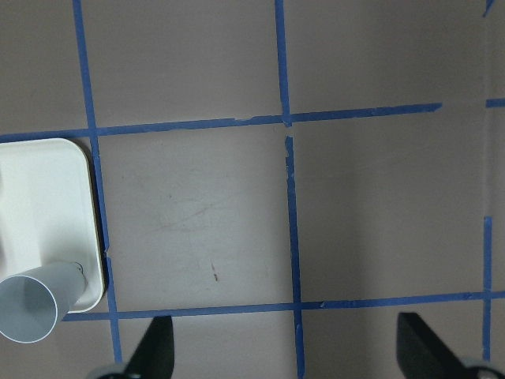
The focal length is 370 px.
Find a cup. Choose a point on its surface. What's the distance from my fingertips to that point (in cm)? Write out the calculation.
Where the fingertips would meet: pixel (282, 322), depth ≈ 16.0 cm
Cup: pixel (37, 296), depth ≈ 44.7 cm
Ahead = object depth - fingertip depth = 44.7 - 16.0 = 28.7 cm
Right of the fingertips ≈ -27.8 cm
Down from the fingertips ≈ 7.2 cm
Total distance = √(ahead² + right² + down²) = √(28.7² + (-27.8)² + 7.2²) = 40.6 cm
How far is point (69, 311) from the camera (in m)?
0.428
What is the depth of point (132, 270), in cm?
47.1
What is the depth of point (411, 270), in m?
0.462
